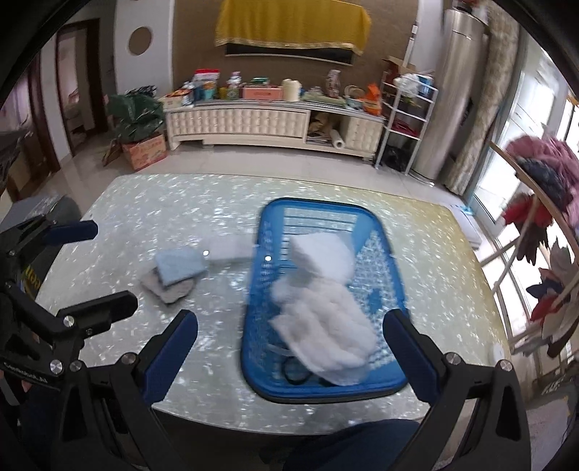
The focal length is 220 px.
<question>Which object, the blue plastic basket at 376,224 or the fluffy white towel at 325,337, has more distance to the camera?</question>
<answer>blue plastic basket</answer>
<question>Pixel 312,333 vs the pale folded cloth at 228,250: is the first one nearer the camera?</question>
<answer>yes</answer>
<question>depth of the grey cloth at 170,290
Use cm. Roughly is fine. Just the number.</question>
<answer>33</answer>
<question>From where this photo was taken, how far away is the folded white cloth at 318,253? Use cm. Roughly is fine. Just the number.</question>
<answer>26</answer>
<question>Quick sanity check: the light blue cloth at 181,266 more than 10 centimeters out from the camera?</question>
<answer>yes</answer>
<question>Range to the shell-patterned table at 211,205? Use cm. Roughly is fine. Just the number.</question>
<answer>49</answer>
